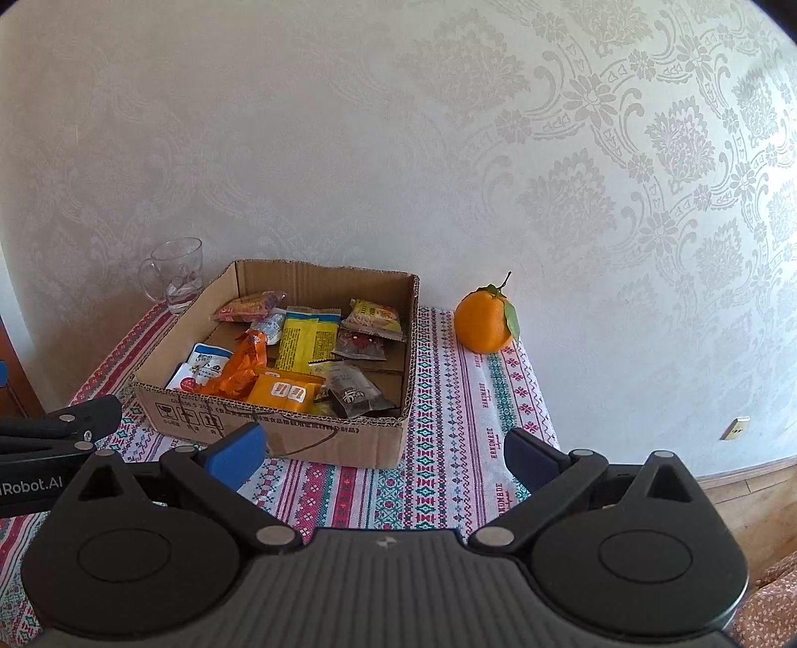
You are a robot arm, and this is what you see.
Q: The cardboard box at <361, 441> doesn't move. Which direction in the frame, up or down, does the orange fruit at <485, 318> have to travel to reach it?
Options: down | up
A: down
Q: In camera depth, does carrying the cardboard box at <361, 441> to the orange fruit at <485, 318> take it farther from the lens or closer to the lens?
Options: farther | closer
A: farther
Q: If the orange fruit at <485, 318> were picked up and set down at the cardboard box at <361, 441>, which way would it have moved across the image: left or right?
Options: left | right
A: left
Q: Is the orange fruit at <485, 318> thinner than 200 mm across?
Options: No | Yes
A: Yes
